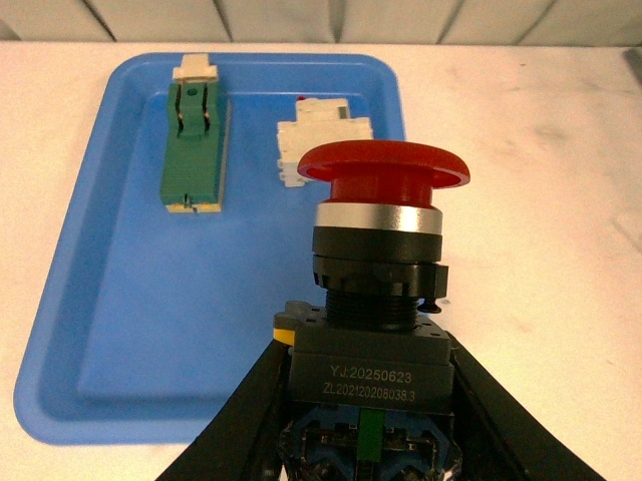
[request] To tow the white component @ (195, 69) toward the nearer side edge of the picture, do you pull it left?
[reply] Yes.
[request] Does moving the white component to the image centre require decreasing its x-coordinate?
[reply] No.
